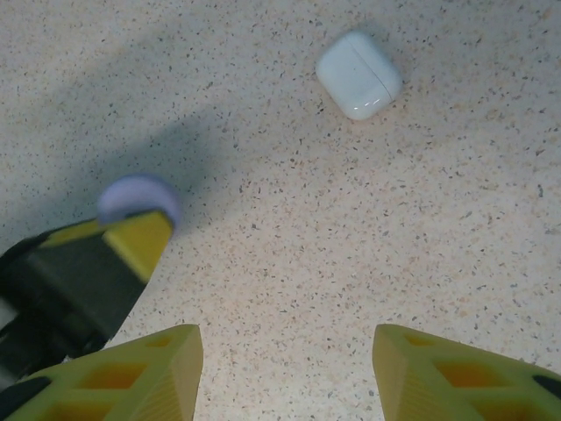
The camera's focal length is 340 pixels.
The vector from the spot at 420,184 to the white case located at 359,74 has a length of 0.085 m.
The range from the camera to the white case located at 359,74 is 0.229 m.
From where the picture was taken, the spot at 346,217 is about 0.246 m away.
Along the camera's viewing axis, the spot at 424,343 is 0.077 m out.
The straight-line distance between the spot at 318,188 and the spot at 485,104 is 0.122 m.
